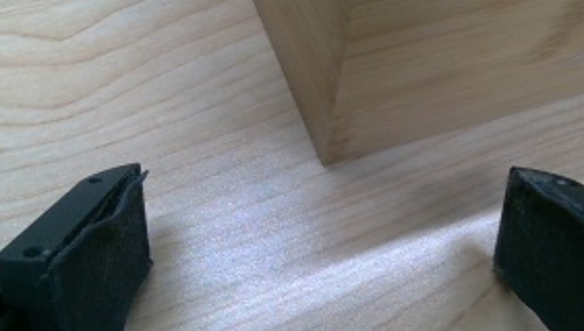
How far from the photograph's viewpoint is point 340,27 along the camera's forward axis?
7.6 centimetres

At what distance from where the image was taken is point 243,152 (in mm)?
114

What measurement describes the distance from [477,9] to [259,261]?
2.60 inches

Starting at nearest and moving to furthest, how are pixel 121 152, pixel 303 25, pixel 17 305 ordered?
pixel 17 305 → pixel 303 25 → pixel 121 152

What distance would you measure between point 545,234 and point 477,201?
0.108 feet

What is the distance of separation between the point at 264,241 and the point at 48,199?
0.05 meters

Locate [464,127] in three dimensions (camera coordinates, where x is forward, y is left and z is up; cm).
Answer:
(11.9, -4.5, 1.0)

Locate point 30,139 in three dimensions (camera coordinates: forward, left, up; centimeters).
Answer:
(11.3, 6.7, 0.7)

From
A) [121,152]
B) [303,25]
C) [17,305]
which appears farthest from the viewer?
[121,152]

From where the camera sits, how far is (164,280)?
3.85 inches

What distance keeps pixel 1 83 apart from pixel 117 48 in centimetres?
3.3

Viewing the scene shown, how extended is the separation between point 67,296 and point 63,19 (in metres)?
0.10

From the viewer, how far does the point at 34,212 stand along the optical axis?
10.4 cm

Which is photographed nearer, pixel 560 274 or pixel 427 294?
pixel 560 274

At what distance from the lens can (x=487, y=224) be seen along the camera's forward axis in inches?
4.18

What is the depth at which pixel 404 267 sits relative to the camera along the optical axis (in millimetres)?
101

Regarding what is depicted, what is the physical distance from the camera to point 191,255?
0.10 m

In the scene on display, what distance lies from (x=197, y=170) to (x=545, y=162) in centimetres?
8.7

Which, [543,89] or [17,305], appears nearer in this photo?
[17,305]

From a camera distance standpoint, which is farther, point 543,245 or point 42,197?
point 42,197

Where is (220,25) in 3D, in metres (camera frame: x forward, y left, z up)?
(0.134, 0.021, 0.041)

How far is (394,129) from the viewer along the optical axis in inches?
4.22

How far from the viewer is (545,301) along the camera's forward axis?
0.253 ft
